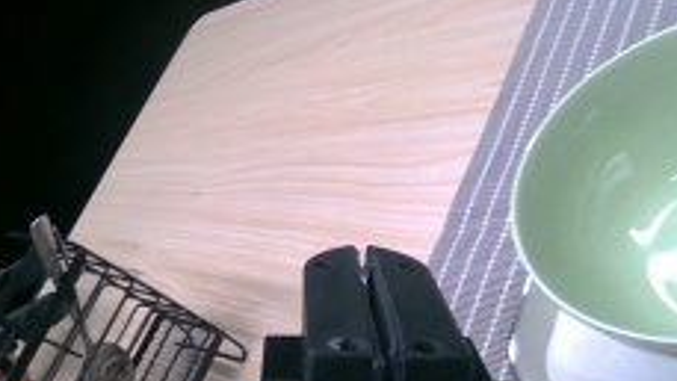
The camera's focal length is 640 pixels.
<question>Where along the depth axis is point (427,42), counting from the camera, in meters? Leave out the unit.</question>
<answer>0.46</answer>
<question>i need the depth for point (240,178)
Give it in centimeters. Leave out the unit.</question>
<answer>52</answer>
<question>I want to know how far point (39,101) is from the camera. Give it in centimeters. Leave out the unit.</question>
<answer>124</answer>
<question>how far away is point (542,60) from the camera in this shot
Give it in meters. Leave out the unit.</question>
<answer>0.38</answer>
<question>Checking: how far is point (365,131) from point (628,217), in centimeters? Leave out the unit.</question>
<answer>22</answer>
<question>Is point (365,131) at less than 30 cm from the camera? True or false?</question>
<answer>false</answer>
